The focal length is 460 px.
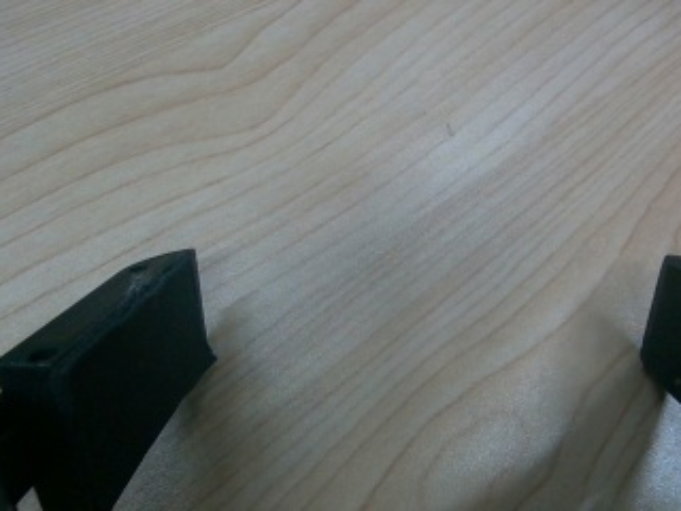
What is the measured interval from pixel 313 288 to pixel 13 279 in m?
0.07

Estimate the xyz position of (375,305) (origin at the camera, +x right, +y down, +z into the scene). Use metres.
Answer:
(0.008, 0.011, 0.101)

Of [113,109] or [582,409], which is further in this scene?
[113,109]

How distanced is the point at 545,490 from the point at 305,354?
53mm

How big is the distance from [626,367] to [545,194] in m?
0.04

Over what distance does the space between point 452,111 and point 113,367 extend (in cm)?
9.9

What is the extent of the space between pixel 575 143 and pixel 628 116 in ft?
0.06

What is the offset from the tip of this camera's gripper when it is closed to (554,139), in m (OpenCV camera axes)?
(0.036, -0.038, 0.004)

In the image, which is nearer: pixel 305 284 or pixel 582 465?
pixel 582 465

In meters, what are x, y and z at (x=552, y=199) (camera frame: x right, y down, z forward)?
(0.052, -0.014, 0.109)

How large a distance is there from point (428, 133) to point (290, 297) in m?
0.06

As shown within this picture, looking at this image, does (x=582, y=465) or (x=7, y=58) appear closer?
(x=582, y=465)

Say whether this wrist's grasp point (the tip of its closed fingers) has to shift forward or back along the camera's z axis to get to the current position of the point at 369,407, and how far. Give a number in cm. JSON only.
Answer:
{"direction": "back", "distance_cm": 2.0}

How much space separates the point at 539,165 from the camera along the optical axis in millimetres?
113

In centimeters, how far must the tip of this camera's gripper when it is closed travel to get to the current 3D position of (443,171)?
2.9

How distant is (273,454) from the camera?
90 millimetres

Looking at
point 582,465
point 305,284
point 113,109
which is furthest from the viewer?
point 113,109

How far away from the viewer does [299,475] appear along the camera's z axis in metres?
0.09

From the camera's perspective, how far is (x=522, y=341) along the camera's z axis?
0.10 m

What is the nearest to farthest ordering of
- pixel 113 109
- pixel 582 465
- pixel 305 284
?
1. pixel 582 465
2. pixel 305 284
3. pixel 113 109

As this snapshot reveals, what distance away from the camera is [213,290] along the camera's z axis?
10.6 centimetres

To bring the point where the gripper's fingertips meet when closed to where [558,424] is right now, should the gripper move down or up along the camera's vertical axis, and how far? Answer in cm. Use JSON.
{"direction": "down", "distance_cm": 2.6}

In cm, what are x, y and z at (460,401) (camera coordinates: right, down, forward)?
(2.4, 2.9, 9.1)

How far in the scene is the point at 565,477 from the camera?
0.08m

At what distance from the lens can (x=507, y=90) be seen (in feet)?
0.41

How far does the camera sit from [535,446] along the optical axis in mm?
86

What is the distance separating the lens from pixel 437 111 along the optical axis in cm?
12.2
